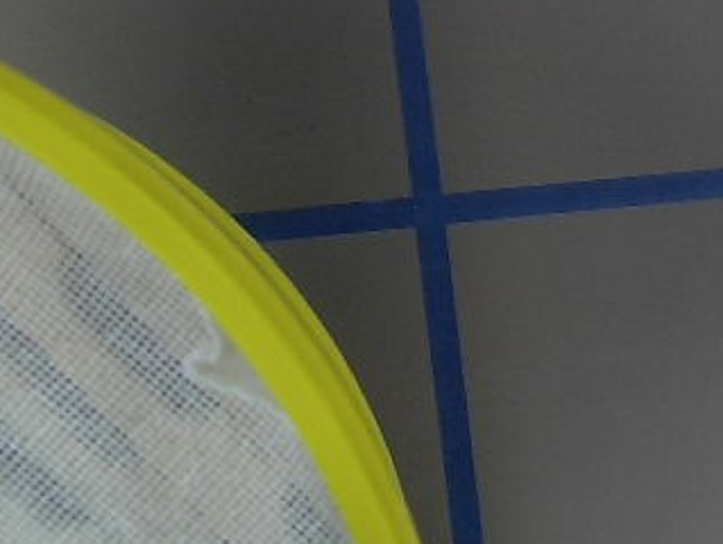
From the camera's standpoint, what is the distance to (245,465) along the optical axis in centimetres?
15.1

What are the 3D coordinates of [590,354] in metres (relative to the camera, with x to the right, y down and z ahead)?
(0.076, 0.027, 0.346)

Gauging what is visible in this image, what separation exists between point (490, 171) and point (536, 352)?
6.2 cm

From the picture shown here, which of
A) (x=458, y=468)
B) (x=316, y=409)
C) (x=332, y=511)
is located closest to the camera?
(x=316, y=409)

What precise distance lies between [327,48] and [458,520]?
161 mm

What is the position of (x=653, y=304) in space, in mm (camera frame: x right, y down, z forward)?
(97, 11, 349)

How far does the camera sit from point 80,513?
156 millimetres

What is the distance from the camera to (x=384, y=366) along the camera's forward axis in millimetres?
342

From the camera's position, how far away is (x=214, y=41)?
35.1 cm

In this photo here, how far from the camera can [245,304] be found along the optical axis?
123mm

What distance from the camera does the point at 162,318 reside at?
0.488ft

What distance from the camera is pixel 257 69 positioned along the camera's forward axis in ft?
1.150

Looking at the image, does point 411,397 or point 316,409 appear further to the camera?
point 411,397

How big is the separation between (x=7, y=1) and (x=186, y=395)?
0.241 meters

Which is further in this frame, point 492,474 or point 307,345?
point 492,474

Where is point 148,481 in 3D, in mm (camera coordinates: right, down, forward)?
(-32, 31, 154)

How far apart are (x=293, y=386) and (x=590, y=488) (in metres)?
0.240

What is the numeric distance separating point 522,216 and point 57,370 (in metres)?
0.223

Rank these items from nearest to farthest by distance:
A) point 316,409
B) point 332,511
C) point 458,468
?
point 316,409, point 332,511, point 458,468

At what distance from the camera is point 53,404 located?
0.505ft

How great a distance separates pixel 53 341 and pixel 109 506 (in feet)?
0.086

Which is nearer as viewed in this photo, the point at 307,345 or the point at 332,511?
the point at 307,345

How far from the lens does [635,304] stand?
34.9 cm
